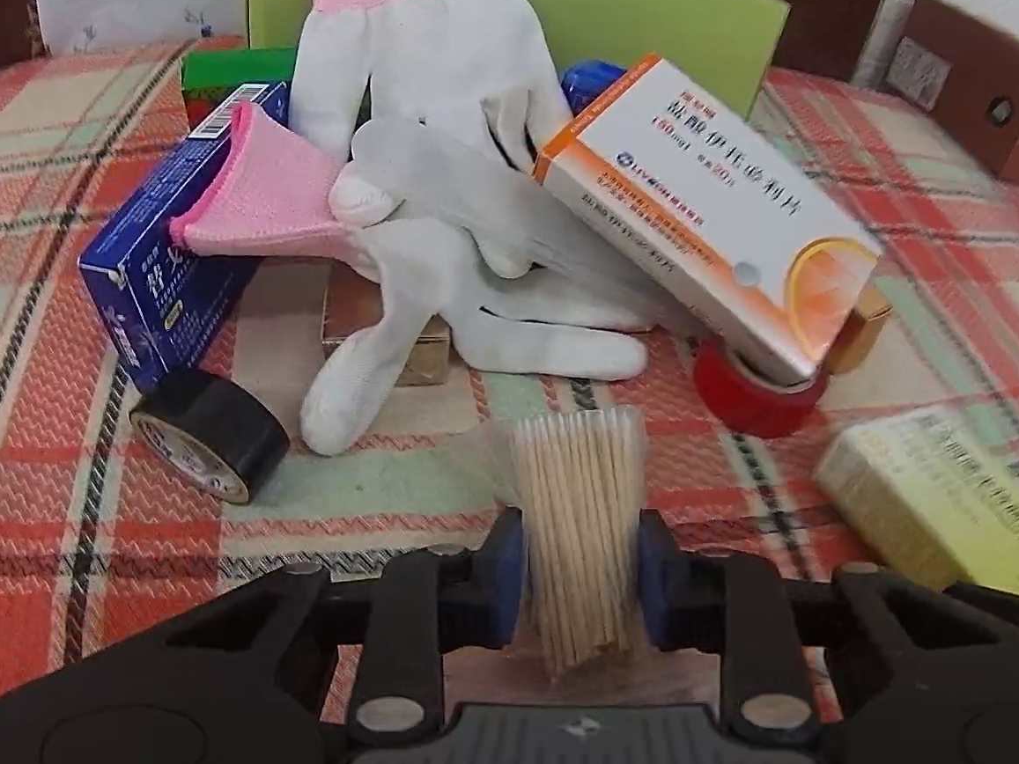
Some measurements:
Input: What is the maximum extent of the orange-white medicine box at column 704, row 208?
Options: 4.0 cm | 11.2 cm | 6.7 cm | 18.7 cm
Output: 11.2 cm
Input: Q: distance between the red tape roll at column 754, row 389 and the orange-white medicine box at column 704, row 208?
Options: 6.2 cm | 3.3 cm
Output: 6.2 cm
Input: For my depth test, please say which of the blue box at column 167, row 260 and the orange-white medicine box at column 704, row 208 is the farther object.
Options: the blue box | the orange-white medicine box
Output: the orange-white medicine box
Input: I need to know which of the black tape roll at column 210, row 432 and the red tape roll at column 754, row 389 is farther from the camera.
Options: the black tape roll | the red tape roll
Output: the red tape roll
